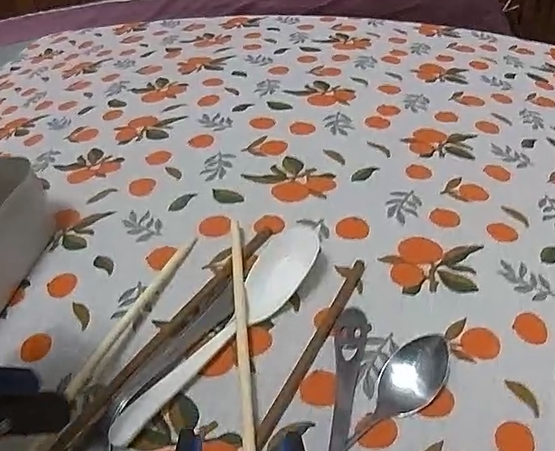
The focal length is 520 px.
### Point to an orange-patterned tablecloth.
(x=411, y=159)

### Camera-to-point at (x=540, y=318) range in centimetres?
26.0

### Work out how far the point at (x=419, y=175) is from the camera's viewpoint. (Unit: centimetres)
36.4

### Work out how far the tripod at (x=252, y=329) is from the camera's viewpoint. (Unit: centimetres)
No tripod in this image.

